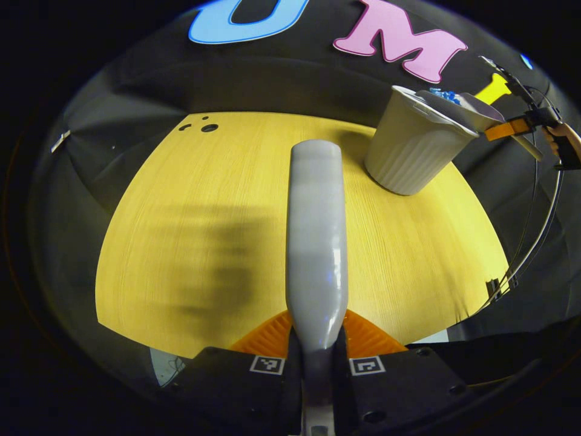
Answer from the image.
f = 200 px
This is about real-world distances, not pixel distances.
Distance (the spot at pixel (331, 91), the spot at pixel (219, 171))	398 millimetres
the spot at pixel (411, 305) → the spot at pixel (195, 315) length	339 millimetres
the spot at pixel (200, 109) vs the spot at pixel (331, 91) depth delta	80 millimetres
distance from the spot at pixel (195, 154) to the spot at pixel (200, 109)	278 millimetres
